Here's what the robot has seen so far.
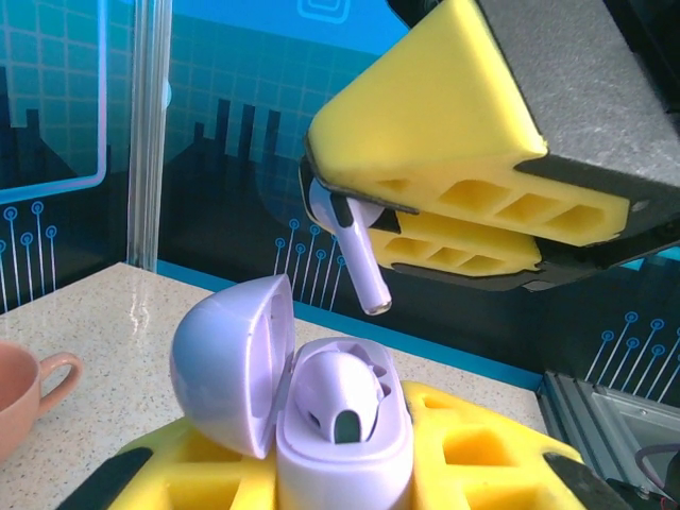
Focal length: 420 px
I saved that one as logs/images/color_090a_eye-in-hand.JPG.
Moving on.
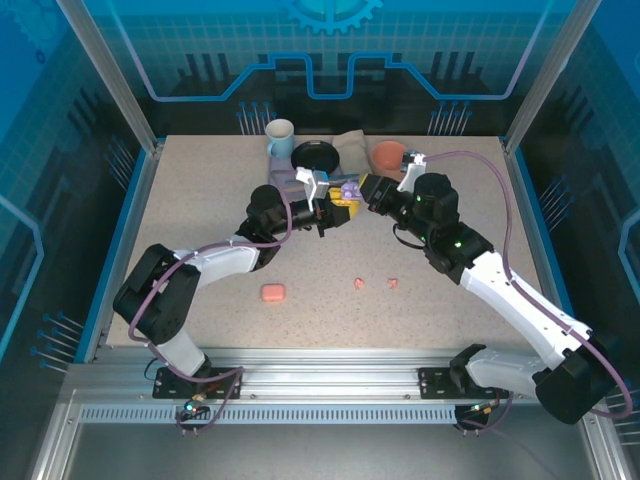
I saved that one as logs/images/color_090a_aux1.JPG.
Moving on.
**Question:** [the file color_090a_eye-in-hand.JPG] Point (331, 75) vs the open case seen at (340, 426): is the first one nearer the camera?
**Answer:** nope

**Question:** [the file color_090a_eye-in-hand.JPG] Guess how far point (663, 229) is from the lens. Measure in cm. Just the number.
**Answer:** 9.7

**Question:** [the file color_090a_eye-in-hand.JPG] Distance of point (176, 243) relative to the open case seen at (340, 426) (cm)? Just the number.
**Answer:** 76.1

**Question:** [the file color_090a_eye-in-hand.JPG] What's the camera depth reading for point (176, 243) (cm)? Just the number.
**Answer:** 75.4

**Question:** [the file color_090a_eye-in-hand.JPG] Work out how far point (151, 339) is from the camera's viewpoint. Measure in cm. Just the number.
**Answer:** 53.8

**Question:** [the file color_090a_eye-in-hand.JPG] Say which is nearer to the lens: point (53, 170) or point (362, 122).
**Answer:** point (362, 122)

